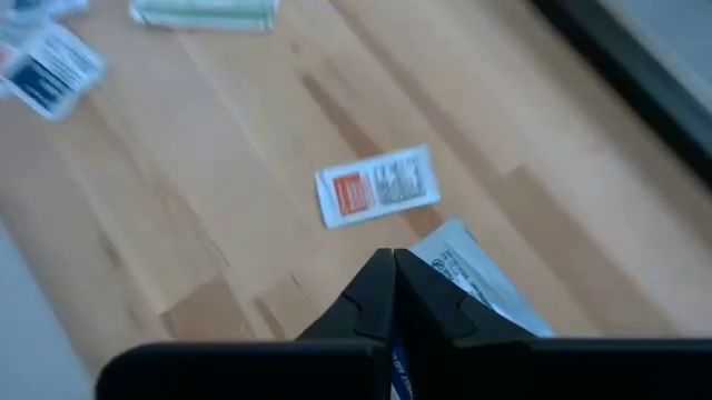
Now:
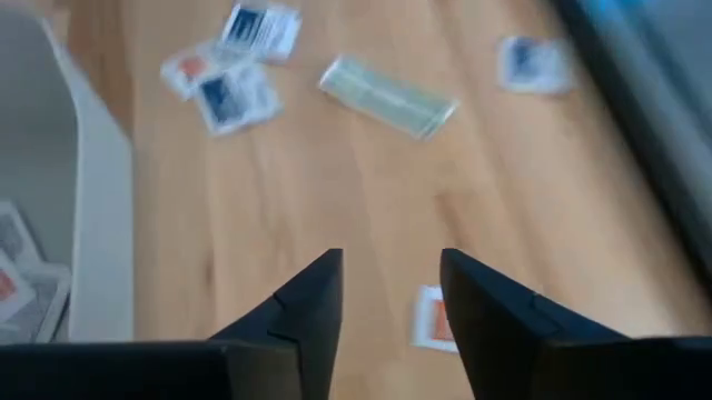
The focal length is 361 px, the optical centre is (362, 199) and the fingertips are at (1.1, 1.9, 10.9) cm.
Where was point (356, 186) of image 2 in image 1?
[216, 105]
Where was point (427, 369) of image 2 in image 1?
[353, 246]
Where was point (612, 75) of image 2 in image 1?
out of view
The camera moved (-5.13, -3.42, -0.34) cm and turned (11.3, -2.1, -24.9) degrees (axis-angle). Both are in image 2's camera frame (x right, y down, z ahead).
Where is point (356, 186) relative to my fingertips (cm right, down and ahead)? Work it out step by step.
In image 1: (216, 105)
Lens distortion: small
Without the rotation = (216, 105) rotated by (-11.3, 2.1, 24.9) degrees = (272, 130)
Parallax in x = 272 - 356 = -84 px
Pixels from centre = 272 - 362 = -90 px
Depth = (focal length × move right - pixels from centre × move ahead) / parallax = (361 × (-5.13) - (-90) × (-0.34)) / (-84) = (-1851.93 - 30.6) / (-84) = -1882.53 / (-84) = 22.4 cm
Right of the camera = (x - centre x) × depth / focal length = (356 - 362) × 22.4 / 361 = -0.4 cm
Down from the camera = (y - centre y) × depth / focal length = (186 - 199) × 22.4 / 361 = -0.8 cm
From the fingertips = (right, down, depth) - fingertips = (-0.4, -0.8, 22.4) - (1.1, 1.9, 10.9) = (-1.5, -2.7, 11.5) cm
Would the fingertips close on that exact spot? no
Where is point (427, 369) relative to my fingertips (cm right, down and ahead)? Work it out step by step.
In image 1: (353, 246)
Lens distortion: small
Without the rotation = (353, 246) rotated by (-11.3, 2.1, 24.9) degrees = (330, 313)
Parallax in x = 330 - 427 = -97 px
Pixels from centre = 330 - 362 = -32 px
Depth = (focal length × move right - pixels from centre × move ahead) / parallax = (361 × (-5.13) - (-32) × (-0.34)) / (-97) = (-1851.93 - 10.88) / (-97) = -1862.81 / (-97) = 19.2 cm
Right of the camera = (x - centre x) × depth / focal length = (427 - 362) × 19.2 / 361 = 3.5 cm
Down from the camera = (y - centre y) × depth / focal length = (369 - 199) × 19.2 / 361 = 9.0 cm
From the fingertips = (right, down, depth) - fingertips = (3.5, 9.0, 19.2) - (1.1, 1.9, 10.9) = (2.4, 7.1, 8.3) cm
Would the fingertips close on that exact spot? no
